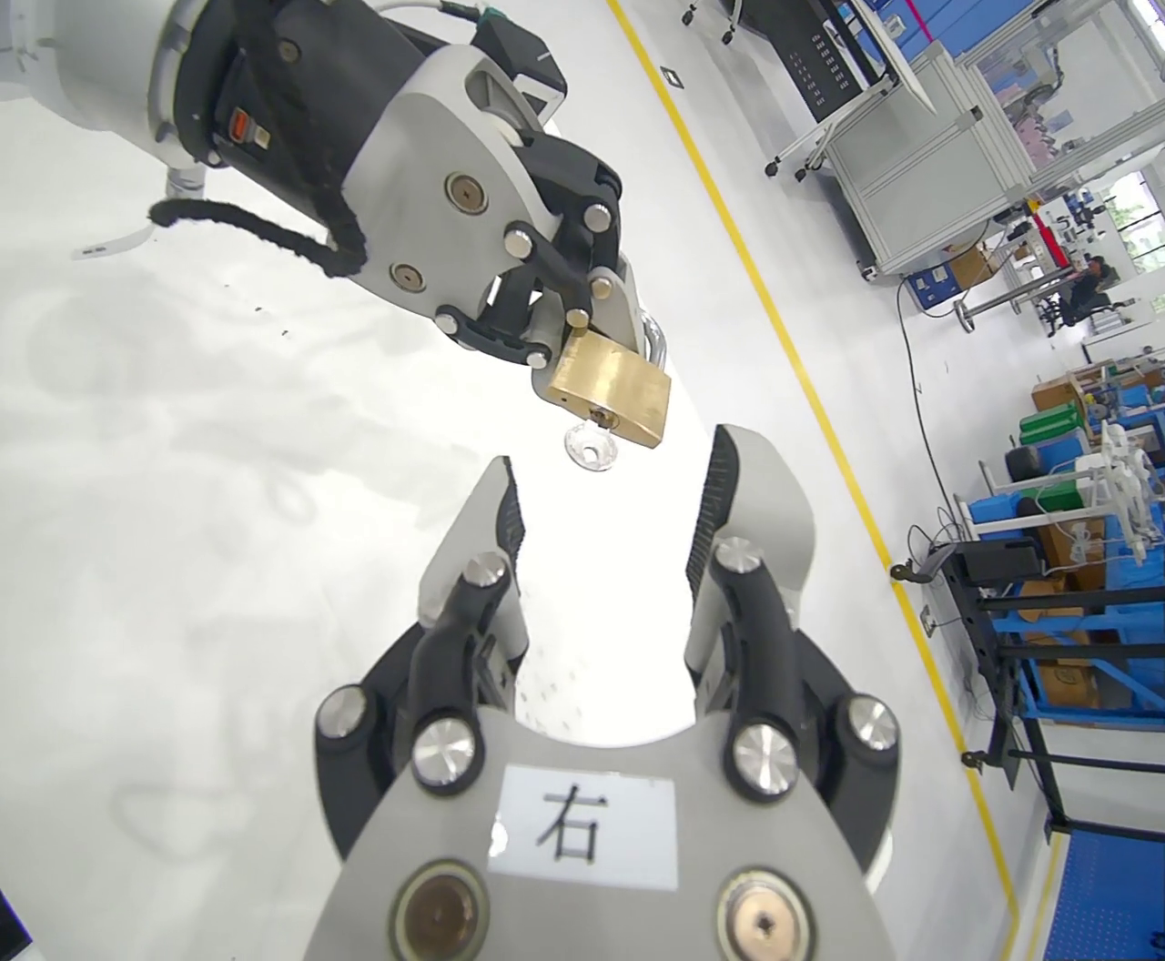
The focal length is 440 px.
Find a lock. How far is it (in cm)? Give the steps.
Pixel: (612, 388)
Endpoints: (558, 359), (666, 414)
Span in the image = √((666 − 558)² + (414 − 359)²) = 121 px
Actual span ≈ 4.5 cm
Depth = focal length × actual span / span in the image = 440 × 4.5 / 121 = 16.4 cm
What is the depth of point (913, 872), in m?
1.52
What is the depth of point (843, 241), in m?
2.59
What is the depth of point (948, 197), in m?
2.20
